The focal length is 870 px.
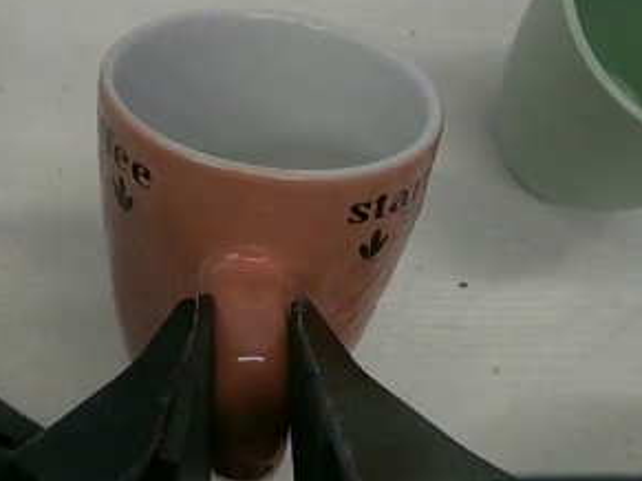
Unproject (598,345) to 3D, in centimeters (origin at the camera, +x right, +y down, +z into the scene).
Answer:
(8.7, 3.3, 28.2)

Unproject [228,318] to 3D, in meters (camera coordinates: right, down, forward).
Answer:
(-0.015, 0.013, 0.142)

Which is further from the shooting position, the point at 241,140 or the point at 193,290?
the point at 241,140

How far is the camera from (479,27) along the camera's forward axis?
30.0cm

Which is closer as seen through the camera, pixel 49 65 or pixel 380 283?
pixel 380 283

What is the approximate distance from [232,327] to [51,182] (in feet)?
0.528

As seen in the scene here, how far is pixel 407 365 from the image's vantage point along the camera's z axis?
0.276 metres

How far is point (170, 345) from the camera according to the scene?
0.120 metres

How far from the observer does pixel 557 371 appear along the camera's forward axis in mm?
279

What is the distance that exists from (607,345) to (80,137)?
0.599 feet

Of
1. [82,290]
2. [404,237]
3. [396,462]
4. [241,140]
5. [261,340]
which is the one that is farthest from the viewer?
[82,290]

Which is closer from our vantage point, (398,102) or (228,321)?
(228,321)

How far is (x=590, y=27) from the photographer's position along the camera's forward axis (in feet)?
0.882

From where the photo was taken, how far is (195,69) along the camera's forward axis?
0.183 m

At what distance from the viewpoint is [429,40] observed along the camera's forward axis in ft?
0.976

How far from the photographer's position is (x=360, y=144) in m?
0.190

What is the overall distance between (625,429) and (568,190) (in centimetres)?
7.8

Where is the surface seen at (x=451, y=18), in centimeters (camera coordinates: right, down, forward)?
(4.4, -7.7, 30.0)

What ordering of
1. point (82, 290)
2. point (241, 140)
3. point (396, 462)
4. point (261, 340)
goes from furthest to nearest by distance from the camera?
point (82, 290) → point (241, 140) → point (261, 340) → point (396, 462)

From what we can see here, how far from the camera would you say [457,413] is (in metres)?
0.274

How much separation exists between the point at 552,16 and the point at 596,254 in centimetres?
11.0

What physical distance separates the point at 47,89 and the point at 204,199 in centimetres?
16.2

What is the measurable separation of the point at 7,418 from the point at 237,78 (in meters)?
0.086
